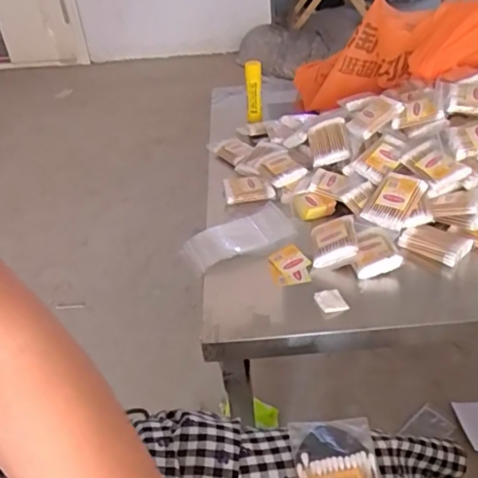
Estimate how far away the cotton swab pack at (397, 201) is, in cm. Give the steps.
Edge pixels: (410, 176), (377, 226)
Real size ≈ 7.6 cm
Size in pixels = √((410 - 377)² + (226 - 176)²) = 60 px
Focal length ≈ 500 px
Distance = focal length × real size / size in pixels = 500 × 7.6 / 60 = 63.3 cm
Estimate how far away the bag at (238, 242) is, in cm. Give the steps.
Edge pixels: (186, 260), (287, 216)
Real size ≈ 14.6 cm
Size in pixels = √((287 - 186)² + (260 - 216)²) = 110 px
Distance = focal length × real size / size in pixels = 500 × 14.6 / 110 = 66.4 cm
